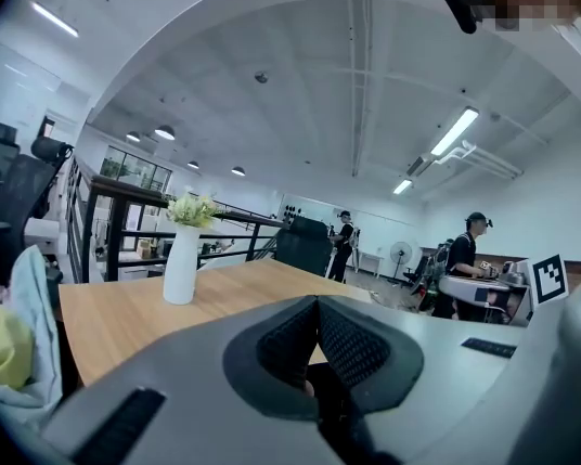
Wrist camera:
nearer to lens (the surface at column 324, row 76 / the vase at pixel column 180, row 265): vase at pixel column 180, row 265
